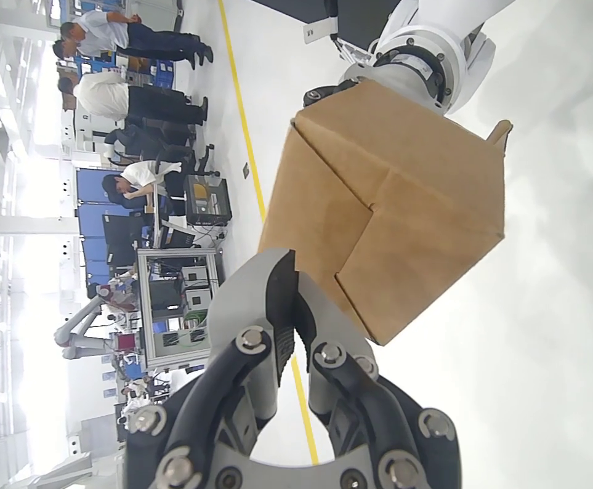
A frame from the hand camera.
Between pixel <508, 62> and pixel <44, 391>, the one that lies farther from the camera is pixel <44, 391>.
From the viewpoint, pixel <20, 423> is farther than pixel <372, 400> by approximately 4.75 m.
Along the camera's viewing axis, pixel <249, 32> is 2.71 m out.
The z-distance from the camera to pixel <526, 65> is 0.39 m.
